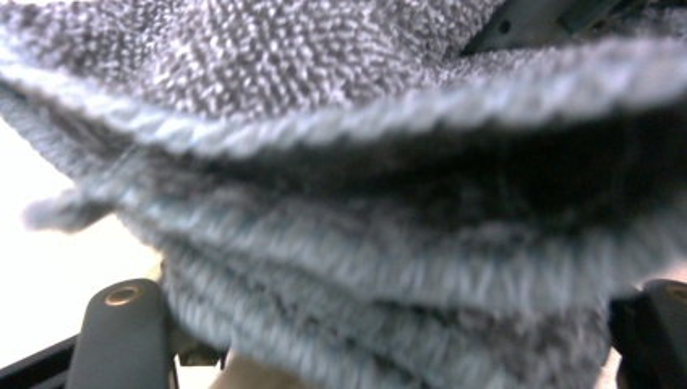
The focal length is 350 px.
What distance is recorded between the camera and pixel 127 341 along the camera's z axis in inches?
2.13
